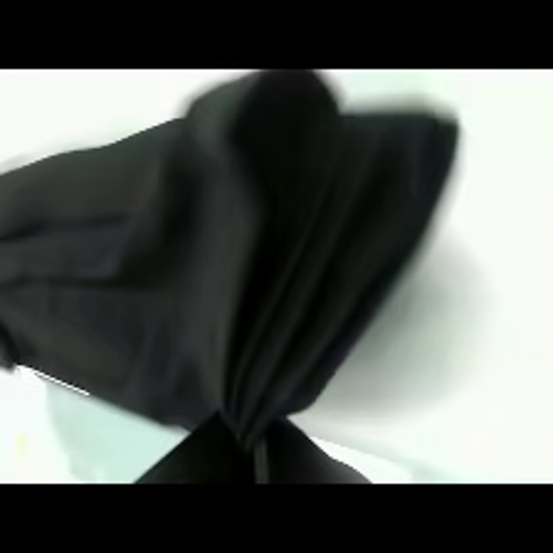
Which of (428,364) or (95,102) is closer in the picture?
(428,364)

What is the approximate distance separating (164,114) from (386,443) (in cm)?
18.8

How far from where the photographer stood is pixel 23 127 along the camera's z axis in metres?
0.382

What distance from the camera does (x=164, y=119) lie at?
0.280m

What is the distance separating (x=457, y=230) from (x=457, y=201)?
10 mm

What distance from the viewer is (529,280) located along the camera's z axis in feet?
0.595

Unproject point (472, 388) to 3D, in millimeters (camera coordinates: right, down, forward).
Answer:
(86, 30, 211)

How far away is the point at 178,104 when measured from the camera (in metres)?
0.270

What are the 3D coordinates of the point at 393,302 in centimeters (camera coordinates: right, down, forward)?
(6.0, -0.2, 22.1)

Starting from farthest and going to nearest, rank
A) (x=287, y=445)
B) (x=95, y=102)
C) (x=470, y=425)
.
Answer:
(x=95, y=102) → (x=470, y=425) → (x=287, y=445)

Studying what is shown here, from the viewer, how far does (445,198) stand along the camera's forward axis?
194 mm

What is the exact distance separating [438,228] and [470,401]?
0.220ft

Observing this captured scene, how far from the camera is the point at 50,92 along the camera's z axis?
349 millimetres

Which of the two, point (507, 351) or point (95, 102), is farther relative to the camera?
point (95, 102)

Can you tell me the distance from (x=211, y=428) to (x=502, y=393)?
0.354ft

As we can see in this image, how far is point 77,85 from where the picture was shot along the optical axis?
32.6 cm

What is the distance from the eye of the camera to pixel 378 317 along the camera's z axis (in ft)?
0.749

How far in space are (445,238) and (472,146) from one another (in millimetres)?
32

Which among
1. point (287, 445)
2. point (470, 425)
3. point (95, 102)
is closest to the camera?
point (287, 445)

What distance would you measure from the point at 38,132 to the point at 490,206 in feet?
0.969

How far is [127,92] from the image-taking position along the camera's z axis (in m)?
0.295

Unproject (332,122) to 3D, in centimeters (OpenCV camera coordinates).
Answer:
(3.4, -6.9, 21.2)

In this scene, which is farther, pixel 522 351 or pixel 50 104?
pixel 50 104
